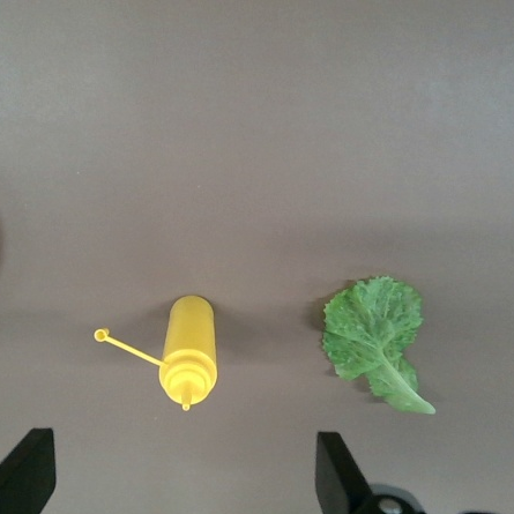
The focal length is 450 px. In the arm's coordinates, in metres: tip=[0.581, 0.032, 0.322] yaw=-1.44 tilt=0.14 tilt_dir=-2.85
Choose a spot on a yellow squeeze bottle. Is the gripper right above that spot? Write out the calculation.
Yellow squeeze bottle: at (188, 372)
Spot straight below the gripper: (198, 258)
Gap right in the picture ≈ -0.008 m
Gap up in the picture ≈ -0.059 m
Picture right, in the arm's axes = (cos(yaw), sin(yaw)) = (cos(-1.44), sin(-1.44)) = (0.130, -0.991)
Picture up, in the arm's axes = (-sin(yaw), cos(yaw)) = (0.991, 0.130)
Move = gap right * picture right + gap up * picture up = -0.008 * (0.130, -0.991) + (-0.059) * (0.991, 0.130) = (-0.060, 0.000) m
New position = tip + move = (0.581, 0.032) + (-0.060, 0.000) = (0.521, 0.032) m
Distance to move = sqrt((-0.060)^2 + 0.000^2) = 0.060 m
Lined up (within 0.02 m)? 0.060 >= 0.02, so no
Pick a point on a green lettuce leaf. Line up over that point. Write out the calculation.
Green lettuce leaf: at (373, 318)
Spot straight below the gripper: (198, 258)
Gap right in the picture ≈ 0.186 m
Gap up in the picture ≈ -0.065 m
Picture right, in the arm's axes = (cos(yaw), sin(yaw)) = (cos(-1.44), sin(-1.44)) = (0.130, -0.991)
Picture up, in the arm's axes = (-sin(yaw), cos(yaw)) = (0.991, 0.130)
Move = gap right * picture right + gap up * picture up = 0.186 * (0.130, -0.991) + (-0.065) * (0.991, 0.130) = (-0.040, -0.193) m
New position = tip + move = (0.581, 0.032) + (-0.040, -0.193) = (0.541, -0.161) m
Distance to move = sqrt((-0.040)^2 + (-0.193)^2) = 0.197 m
Lined up before the move (within 0.02 m)? 0.197 >= 0.02, so no
